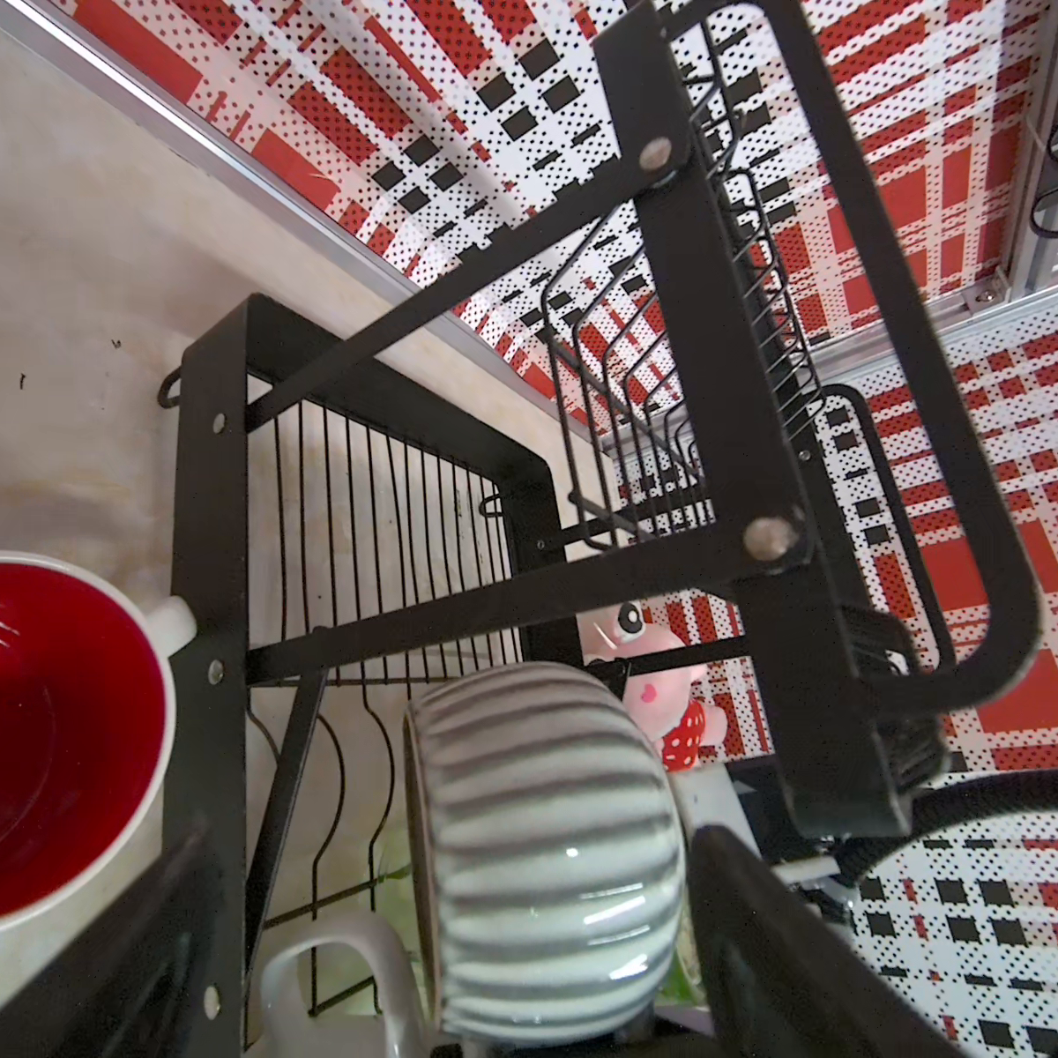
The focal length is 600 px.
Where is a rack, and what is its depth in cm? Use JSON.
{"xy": [210, 530], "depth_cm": 23.2}
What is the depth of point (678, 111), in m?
0.139
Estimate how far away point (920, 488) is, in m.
0.647
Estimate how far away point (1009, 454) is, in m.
0.608
